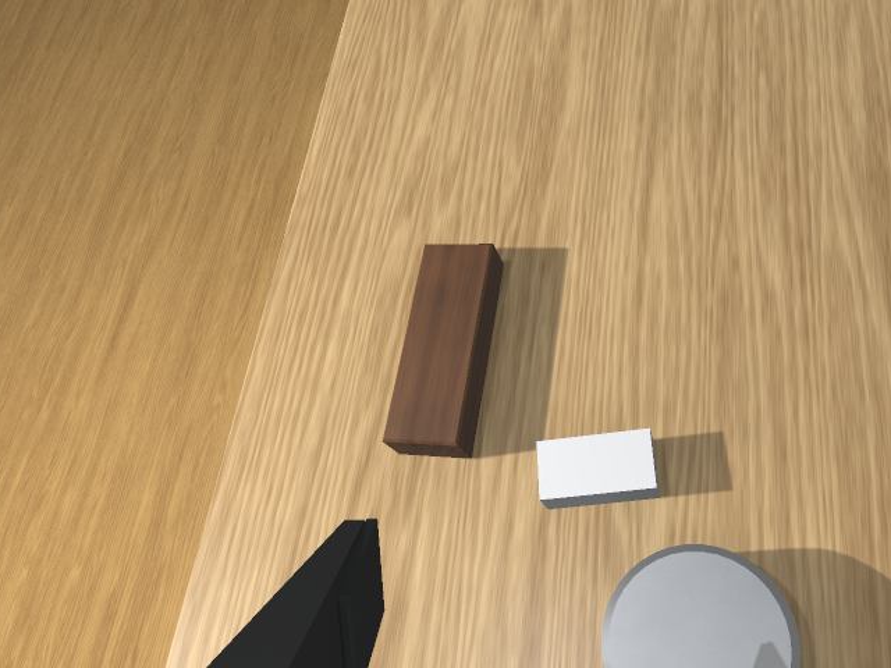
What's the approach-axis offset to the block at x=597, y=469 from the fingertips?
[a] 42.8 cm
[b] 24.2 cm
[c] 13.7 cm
[b]
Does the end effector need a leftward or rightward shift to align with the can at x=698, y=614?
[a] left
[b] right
[b]
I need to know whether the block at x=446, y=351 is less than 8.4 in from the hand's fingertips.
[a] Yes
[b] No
[b]
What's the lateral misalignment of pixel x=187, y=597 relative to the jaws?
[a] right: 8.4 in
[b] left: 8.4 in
[b]
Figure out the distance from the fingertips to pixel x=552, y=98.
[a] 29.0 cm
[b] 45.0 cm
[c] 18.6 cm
[b]
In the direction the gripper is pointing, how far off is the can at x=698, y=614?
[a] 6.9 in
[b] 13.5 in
[a]
